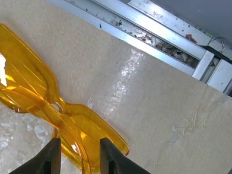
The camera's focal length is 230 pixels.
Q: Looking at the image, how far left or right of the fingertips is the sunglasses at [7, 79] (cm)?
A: left: 5.2 centimeters
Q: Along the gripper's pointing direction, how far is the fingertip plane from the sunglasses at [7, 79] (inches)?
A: roughly 1.7 inches
